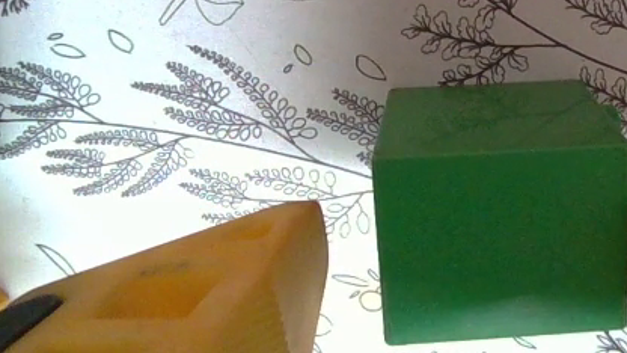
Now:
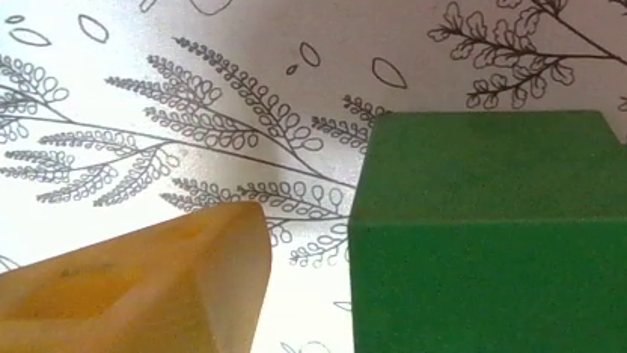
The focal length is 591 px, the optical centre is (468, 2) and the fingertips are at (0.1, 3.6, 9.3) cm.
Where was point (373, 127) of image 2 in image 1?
[361, 114]
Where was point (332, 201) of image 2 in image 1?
[327, 183]
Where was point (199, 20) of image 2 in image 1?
[209, 29]
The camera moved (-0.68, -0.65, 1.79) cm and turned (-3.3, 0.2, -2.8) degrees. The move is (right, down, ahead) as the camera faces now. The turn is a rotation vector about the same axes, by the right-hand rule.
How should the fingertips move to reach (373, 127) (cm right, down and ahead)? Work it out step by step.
In image 1: (361, 114)
Lens distortion: small
Corrected for the turn = (361, 114) rotated by (3.3, -0.2, 2.8) degrees = (355, 74)
Disparity in y = 74 - 127 = -53 px
Pixels from centre = 74 - 2 = 72 px
Depth = (focal length * move down - pixels from centre * move ahead) / disparity = (591 * (-0.65) - 72 * 1.79) / (-53) = (-384.15 - 128.88) / (-53) = -513.03 / (-53) = 9.7 cm
Right of the camera = (x - centre x) * depth / focal length = (373 - 468) * 9.7 / 591 = -1.6 cm
Down from the camera = (y - centre y) * depth / focal length = (127 - 2) * 9.7 / 591 = 2.1 cm
From the fingertips = (right, down, depth) - fingertips = (-1.6, 2.1, 9.7) - (0.1, 3.6, 9.3) = (-1.7, -1.5, 0.4) cm
Would the fingertips close on that exact spot? maybe
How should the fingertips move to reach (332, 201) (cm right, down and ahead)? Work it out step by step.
In image 1: (327, 183)
Lens distortion: small
Corrected for the turn = (327, 183) rotated by (3.3, -0.2, 2.8) degrees = (319, 140)
Disparity in y = 140 - 201 = -61 px
Pixels from centre = 140 - 2 = 138 px
Depth = (focal length * move down - pixels from centre * move ahead) / disparity = (591 * (-0.65) - 138 * 1.79) / (-61) = (-384.15 - 247.02) / (-61) = -631.17 / (-61) = 10.3 cm
Right of the camera = (x - centre x) * depth / focal length = (332 - 468) * 10.3 / 591 = -2.4 cm
Down from the camera = (y - centre y) * depth / focal length = (201 - 2) * 10.3 / 591 = 3.5 cm
From the fingertips = (right, down, depth) - fingertips = (-2.4, 3.5, 10.3) - (0.1, 3.6, 9.3) = (-2.5, -0.1, 1.0) cm
Would the fingertips close on that exact spot? maybe
